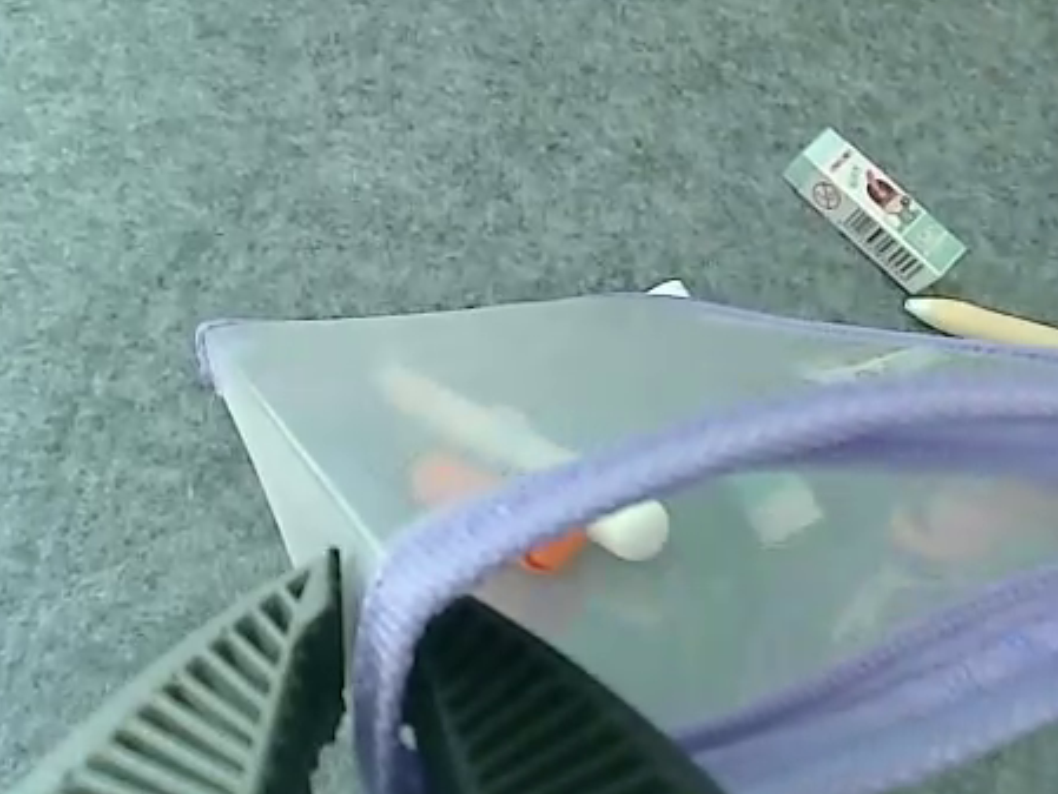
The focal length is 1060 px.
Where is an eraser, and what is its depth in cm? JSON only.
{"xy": [880, 208], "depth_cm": 35.3}
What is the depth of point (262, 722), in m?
0.102
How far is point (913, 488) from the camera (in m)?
0.295
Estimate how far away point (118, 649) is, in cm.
27.0
